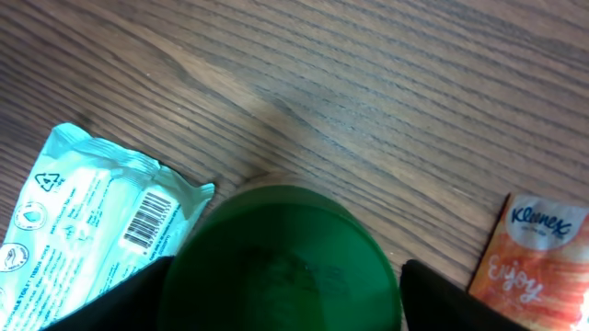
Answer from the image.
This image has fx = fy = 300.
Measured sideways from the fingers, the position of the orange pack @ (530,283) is 11 centimeters right.
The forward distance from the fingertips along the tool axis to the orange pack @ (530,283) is 3 centimeters.
